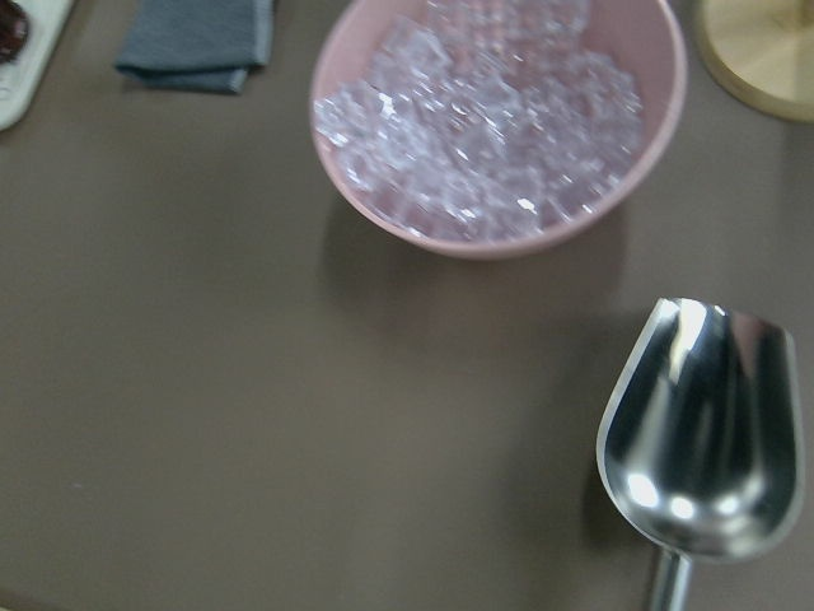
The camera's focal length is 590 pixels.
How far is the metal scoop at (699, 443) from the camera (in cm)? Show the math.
Real size ≈ 13.6 cm
Opposite edges: (699, 302), (699, 558)
Size in pixels = 558 - 302 = 256 px
Depth = focal length · real size / size in pixels = 590 · 13.6 / 256 = 31.3 cm
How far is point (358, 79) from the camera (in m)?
0.39
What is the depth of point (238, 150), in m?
0.47
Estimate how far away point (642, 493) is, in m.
0.31
